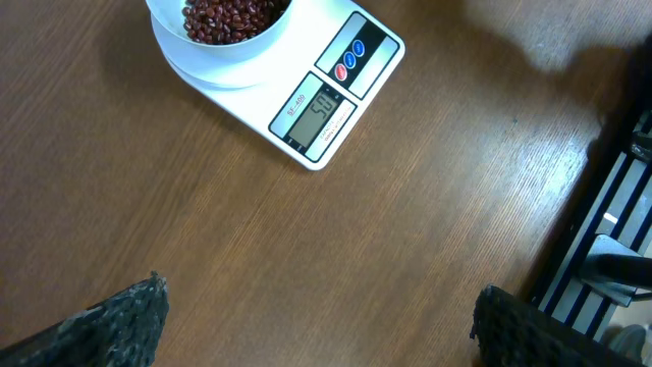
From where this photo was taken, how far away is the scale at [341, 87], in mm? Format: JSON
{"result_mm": 308}
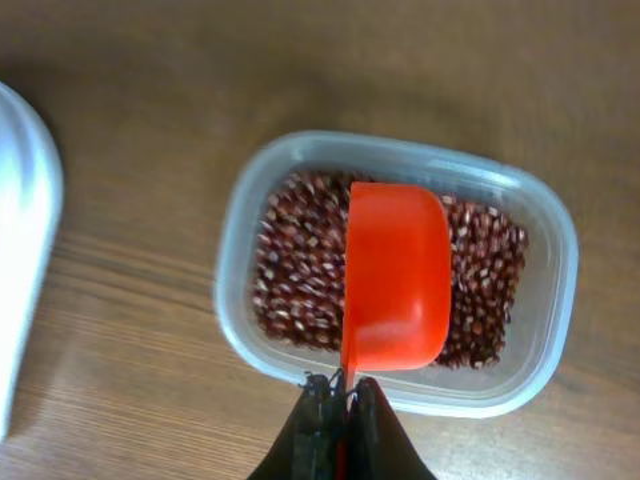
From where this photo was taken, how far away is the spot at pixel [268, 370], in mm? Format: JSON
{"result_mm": 199}
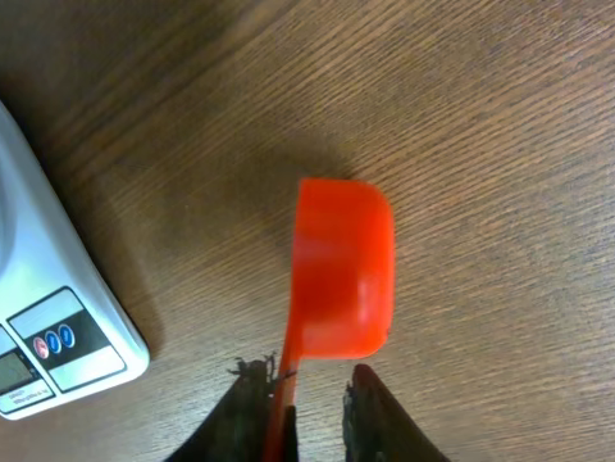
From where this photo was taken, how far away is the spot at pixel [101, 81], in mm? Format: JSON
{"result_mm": 202}
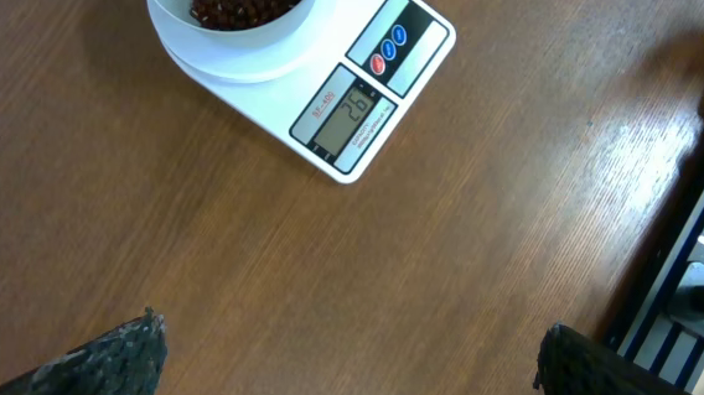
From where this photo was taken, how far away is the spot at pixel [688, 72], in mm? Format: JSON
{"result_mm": 326}
